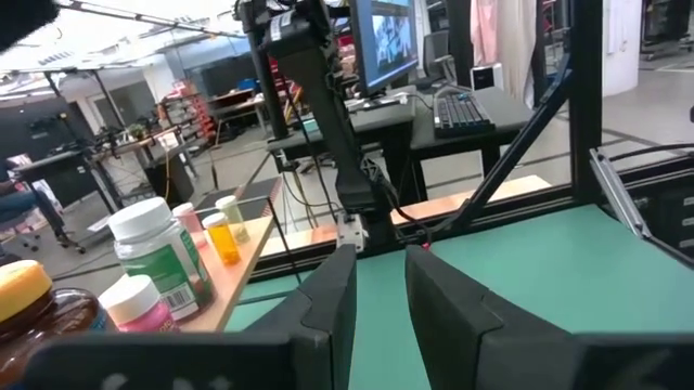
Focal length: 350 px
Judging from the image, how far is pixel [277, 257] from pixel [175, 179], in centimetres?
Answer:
371.6 cm
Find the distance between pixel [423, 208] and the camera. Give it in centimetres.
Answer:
73.3 cm
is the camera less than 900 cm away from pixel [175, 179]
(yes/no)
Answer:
yes
